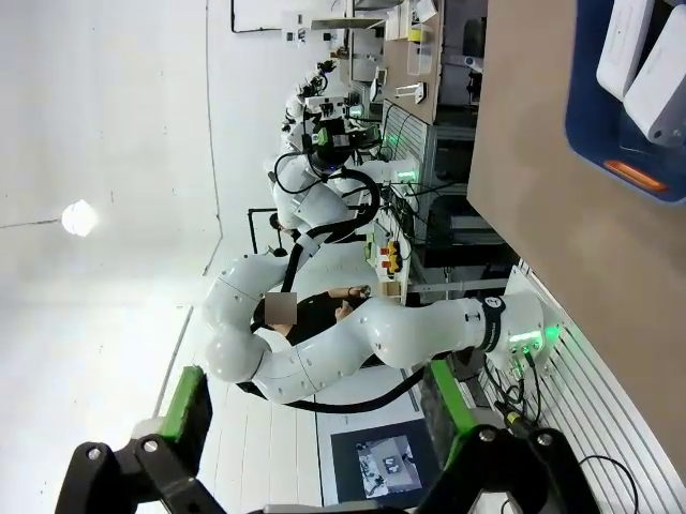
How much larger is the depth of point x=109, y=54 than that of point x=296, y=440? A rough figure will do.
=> 0.9 m
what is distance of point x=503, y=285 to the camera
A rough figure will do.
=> 2.1 m
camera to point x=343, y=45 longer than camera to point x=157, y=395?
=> yes
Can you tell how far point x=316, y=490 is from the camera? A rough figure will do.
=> 2.4 m
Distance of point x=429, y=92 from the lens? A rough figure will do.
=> 1.6 m
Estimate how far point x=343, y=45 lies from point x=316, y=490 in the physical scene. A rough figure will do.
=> 4.1 m
